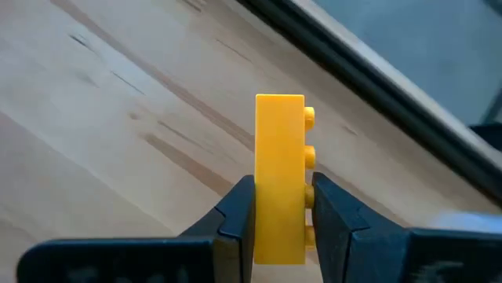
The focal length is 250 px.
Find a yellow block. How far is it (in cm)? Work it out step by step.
Pixel: (285, 118)
Opposite edges: (284, 263), (285, 95)
Size in pixels = √((285 − 284)² + (263 − 95)²) = 168 px
Physical size ≈ 6.3 cm
Distance from the camera = focal length × physical size / size in pixels = 250 × 6.3 / 168 = 9.4 cm
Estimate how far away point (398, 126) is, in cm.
23.1
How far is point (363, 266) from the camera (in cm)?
5.6
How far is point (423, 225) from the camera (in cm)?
22.9
